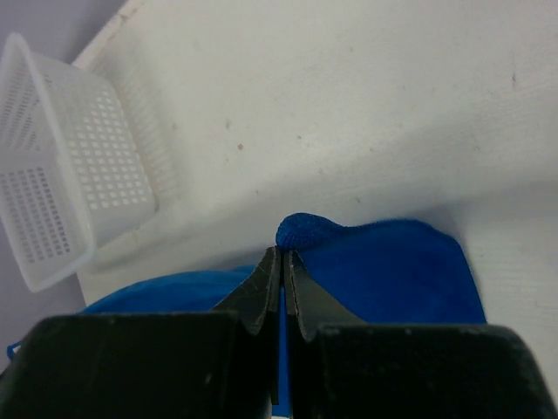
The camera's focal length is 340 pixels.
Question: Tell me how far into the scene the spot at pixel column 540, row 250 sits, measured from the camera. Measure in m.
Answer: Somewhere near 0.200 meters.

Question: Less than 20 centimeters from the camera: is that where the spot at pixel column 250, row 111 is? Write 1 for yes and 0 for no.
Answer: 0

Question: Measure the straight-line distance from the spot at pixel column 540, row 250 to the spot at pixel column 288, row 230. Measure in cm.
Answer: About 15.8 centimeters apart.

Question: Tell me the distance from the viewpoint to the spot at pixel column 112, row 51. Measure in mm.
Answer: Approximately 437 millimeters.

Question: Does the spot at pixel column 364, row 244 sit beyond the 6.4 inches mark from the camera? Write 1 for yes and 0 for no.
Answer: 1

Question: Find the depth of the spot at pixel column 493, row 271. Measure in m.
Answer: Around 0.218 meters.

